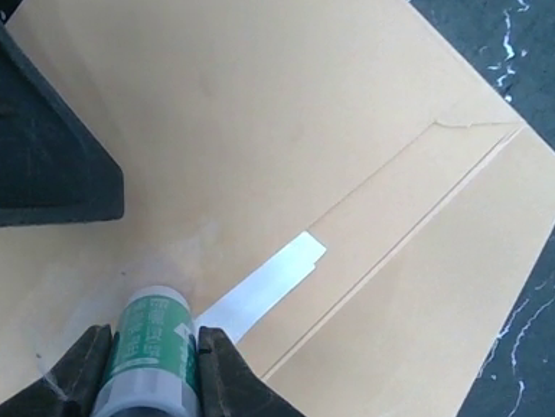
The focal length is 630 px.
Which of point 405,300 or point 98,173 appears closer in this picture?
point 98,173

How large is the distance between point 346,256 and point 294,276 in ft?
0.047

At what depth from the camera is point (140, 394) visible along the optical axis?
0.096 metres

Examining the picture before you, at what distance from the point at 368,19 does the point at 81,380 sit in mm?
105

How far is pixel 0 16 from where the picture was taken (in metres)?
0.145

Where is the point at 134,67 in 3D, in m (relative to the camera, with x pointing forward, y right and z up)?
(0.150, -0.034, 0.034)

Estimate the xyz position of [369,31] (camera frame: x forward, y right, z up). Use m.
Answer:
(0.155, 0.021, 0.041)

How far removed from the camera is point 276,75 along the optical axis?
0.154 metres

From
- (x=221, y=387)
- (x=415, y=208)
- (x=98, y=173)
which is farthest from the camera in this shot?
(x=415, y=208)

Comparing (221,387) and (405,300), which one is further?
(405,300)

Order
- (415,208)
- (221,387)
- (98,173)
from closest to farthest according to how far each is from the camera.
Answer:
(221,387), (98,173), (415,208)

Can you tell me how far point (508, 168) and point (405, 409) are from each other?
0.231 ft

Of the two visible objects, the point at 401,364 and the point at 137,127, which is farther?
the point at 401,364

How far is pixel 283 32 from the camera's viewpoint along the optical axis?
152 millimetres

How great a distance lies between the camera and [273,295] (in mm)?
166

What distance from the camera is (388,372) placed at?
6.91 inches

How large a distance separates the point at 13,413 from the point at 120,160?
0.266 feet

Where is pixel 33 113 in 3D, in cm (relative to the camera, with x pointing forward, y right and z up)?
(12.9, -5.2, 2.0)

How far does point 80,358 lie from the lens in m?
0.114

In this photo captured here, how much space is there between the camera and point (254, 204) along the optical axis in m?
0.160

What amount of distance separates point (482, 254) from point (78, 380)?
0.367ft

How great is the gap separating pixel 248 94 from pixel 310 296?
5.5 cm

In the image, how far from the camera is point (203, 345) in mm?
127
